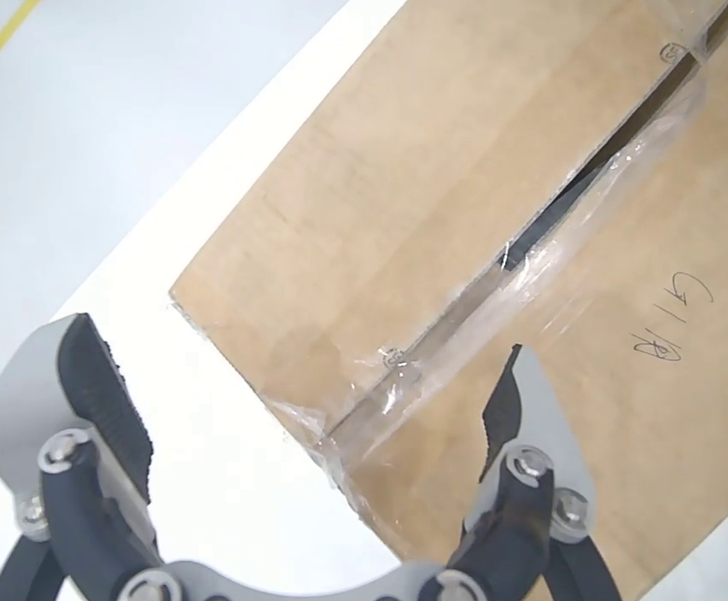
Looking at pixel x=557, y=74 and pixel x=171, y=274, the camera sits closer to pixel x=557, y=74.
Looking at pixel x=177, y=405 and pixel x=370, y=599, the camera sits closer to pixel x=370, y=599.
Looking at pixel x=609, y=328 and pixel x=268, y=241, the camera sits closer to pixel x=609, y=328.
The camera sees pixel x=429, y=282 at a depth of 7.5 inches.
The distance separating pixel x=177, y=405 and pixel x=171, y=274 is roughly 5.3 inches.
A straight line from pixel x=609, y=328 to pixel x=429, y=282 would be 2.9 inches long.
